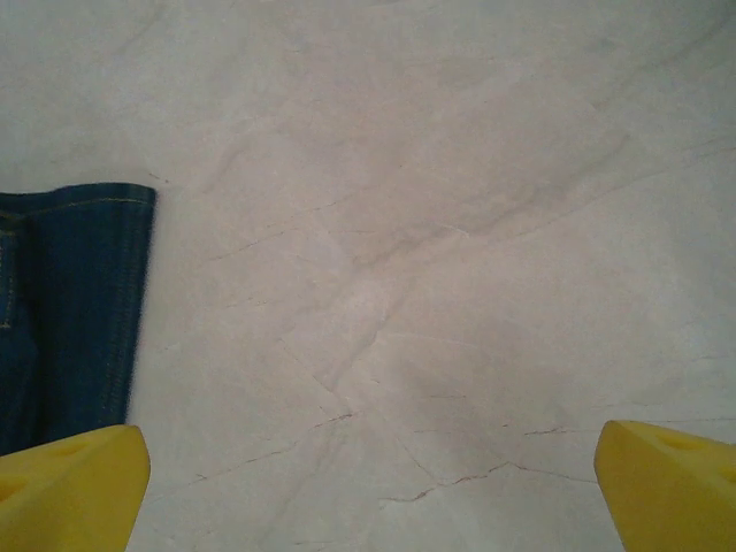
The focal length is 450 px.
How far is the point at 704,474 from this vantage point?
67 mm

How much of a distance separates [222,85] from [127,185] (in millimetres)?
91

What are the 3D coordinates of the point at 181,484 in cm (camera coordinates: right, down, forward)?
(-10.6, 12.1, 26.2)

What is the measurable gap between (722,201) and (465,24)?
6.38 inches

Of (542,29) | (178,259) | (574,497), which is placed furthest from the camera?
(178,259)

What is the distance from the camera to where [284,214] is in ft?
0.88

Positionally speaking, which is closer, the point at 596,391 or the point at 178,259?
the point at 596,391

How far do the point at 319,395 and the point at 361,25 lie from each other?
22.1 centimetres

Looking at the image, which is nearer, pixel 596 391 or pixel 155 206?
pixel 596 391

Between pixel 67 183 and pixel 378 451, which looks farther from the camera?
pixel 67 183

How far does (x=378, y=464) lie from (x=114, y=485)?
0.17m

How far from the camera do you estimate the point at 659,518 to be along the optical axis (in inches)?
2.93

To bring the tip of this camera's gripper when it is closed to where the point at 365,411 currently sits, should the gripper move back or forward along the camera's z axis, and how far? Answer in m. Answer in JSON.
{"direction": "forward", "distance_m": 0.147}

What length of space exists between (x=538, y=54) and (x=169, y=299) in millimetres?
258

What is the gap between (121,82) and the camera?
1.046ft

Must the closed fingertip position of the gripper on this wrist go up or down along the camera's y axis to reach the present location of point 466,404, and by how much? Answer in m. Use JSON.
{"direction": "down", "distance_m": 0.029}

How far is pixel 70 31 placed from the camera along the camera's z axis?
34.0 cm

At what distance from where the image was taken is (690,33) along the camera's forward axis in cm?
22.4

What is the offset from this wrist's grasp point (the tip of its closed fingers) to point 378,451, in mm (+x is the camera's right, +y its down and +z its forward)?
(7, 55, 142)

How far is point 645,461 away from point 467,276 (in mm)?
162

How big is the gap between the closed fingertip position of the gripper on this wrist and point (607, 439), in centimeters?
4.8

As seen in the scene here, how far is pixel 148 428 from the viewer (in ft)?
0.90

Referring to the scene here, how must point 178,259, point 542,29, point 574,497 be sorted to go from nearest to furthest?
point 574,497, point 542,29, point 178,259

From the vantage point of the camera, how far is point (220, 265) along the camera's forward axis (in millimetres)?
276

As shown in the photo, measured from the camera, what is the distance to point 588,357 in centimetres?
21.5

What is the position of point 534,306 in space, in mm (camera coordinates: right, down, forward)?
(86, 14, 225)

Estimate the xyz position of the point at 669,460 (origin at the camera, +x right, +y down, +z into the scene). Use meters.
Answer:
(0.049, 0.029, 0.072)
